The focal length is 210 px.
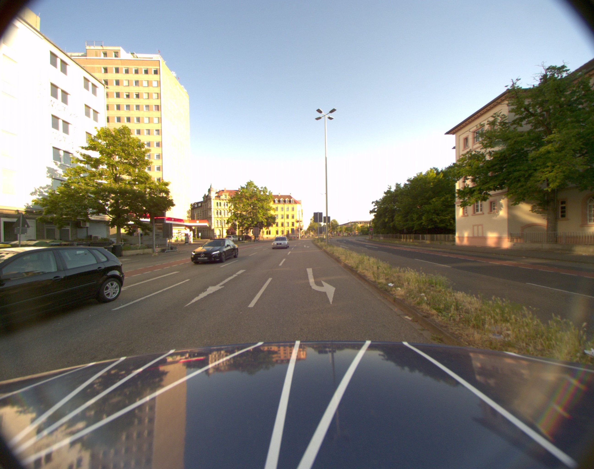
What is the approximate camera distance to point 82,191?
1566cm

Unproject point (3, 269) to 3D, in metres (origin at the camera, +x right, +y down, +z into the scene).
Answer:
(-4.92, 0.54, 3.49)

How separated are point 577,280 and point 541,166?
29.7ft

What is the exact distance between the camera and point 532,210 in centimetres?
1725

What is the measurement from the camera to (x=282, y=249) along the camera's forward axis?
22.9 meters

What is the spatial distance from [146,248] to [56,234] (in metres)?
6.94

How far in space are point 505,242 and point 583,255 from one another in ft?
16.1

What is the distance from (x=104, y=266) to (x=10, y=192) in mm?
19813

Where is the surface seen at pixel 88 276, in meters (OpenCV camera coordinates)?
(-4.78, 0.91, 4.76)

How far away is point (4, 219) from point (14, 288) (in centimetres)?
2027

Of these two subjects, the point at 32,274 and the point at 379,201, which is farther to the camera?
the point at 379,201

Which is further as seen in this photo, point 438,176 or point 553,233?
point 438,176

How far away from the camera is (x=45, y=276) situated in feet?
13.4

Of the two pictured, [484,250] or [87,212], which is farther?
[484,250]

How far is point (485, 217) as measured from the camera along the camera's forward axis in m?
19.5

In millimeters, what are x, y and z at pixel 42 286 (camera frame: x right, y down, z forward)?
(-4716, 909, 3843)

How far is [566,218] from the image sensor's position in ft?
53.8

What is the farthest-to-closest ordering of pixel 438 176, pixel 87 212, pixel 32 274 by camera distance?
1. pixel 438 176
2. pixel 87 212
3. pixel 32 274

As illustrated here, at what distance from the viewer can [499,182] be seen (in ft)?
51.2

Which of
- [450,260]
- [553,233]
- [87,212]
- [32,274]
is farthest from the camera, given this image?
[553,233]

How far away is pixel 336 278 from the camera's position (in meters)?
7.75

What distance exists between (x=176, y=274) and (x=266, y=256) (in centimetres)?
758

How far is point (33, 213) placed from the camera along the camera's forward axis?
16.6 meters
